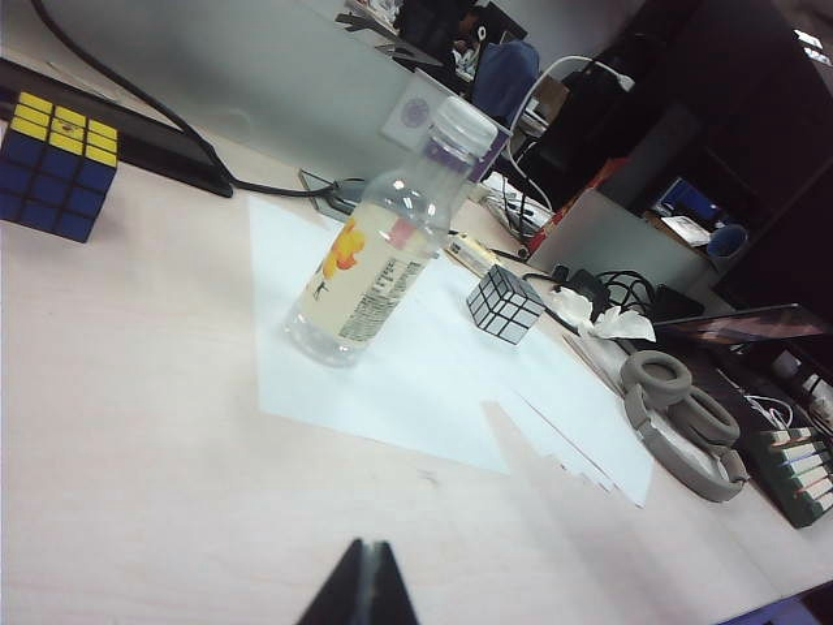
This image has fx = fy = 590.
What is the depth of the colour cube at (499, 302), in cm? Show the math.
Physical size ≈ 7.5 cm
Opposite edges: (478, 285), (529, 326)
Apparent size = √((529 - 478)² + (326 - 285)²) = 65 px
Distance = focal length · physical size / apparent size = 590 · 7.5 / 65 = 68.1 cm
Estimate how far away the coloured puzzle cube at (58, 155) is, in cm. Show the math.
Physical size ≈ 7.8 cm
Opposite edges: (31, 227), (75, 112)
Apparent size = √((75 - 31)² + (227 - 112)²) = 123 px
Distance = focal length · physical size / apparent size = 590 · 7.8 / 123 = 37.4 cm
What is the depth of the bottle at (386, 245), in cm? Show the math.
Physical size ≈ 20.5 cm
Opposite edges: (317, 358), (472, 107)
Apparent size = √((472 - 317)² + (358 - 107)²) = 295 px
Distance = focal length · physical size / apparent size = 590 · 20.5 / 295 = 41.0 cm
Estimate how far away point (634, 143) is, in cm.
113.4
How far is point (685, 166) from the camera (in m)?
1.168
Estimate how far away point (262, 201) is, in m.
0.590
